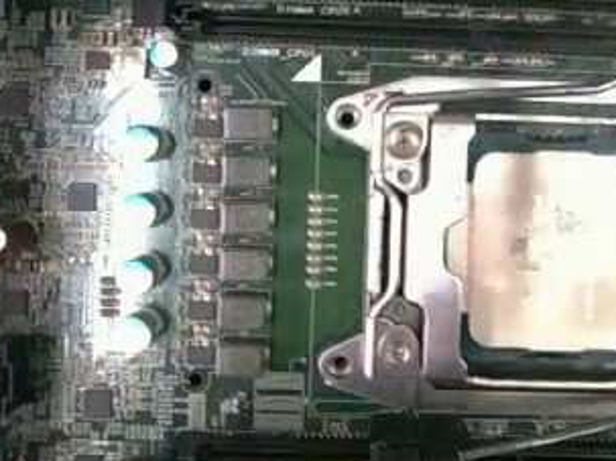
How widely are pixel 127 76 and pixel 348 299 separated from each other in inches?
2.82

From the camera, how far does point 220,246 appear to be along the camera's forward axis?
18.3 centimetres

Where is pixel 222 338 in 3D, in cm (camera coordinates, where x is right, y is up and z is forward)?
(-1.9, -2.4, 18.7)

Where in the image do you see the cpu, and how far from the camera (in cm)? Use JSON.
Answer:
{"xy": [562, 244], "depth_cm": 17.5}

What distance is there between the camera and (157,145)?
0.177 metres

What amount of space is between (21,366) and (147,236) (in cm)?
4.0

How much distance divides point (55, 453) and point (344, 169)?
0.302 ft

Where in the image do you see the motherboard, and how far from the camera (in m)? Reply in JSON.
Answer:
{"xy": [66, 49], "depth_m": 0.184}

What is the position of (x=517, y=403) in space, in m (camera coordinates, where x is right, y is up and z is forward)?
(0.048, -0.039, 0.186)

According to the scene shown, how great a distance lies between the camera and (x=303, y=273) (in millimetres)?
186

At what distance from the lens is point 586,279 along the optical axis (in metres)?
0.176

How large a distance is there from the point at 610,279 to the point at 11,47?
0.475 ft

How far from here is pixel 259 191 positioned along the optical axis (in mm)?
183

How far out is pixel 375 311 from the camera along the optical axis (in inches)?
7.17

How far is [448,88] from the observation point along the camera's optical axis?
7.10 inches

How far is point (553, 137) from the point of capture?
18.0cm
